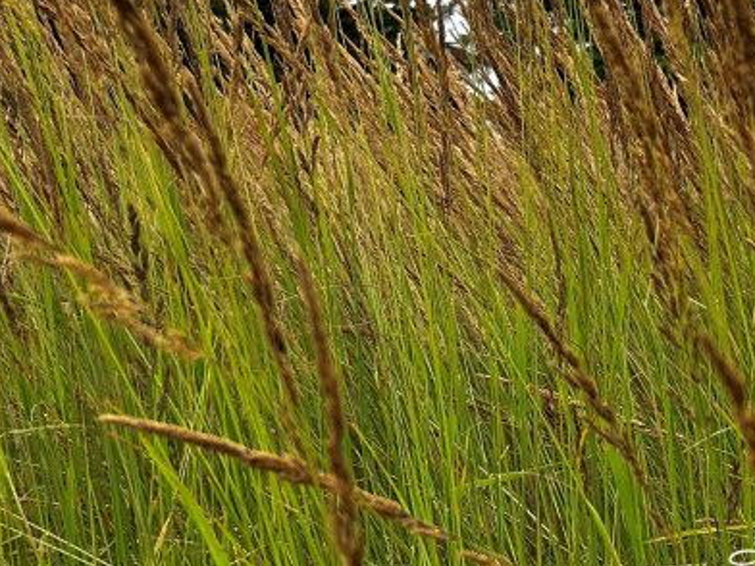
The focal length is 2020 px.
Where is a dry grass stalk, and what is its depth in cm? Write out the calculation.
Location: (299, 480)
Edges: (103, 414), (503, 565)
Size in the image = sqrt((503 - 103)^2 + (565 - 414)^2) = 428 px
Physical size ≈ 22.0 cm
Distance from the camera = focal length * physical size / size in the image = 2020 * 22.0 / 428 = 103.8 cm
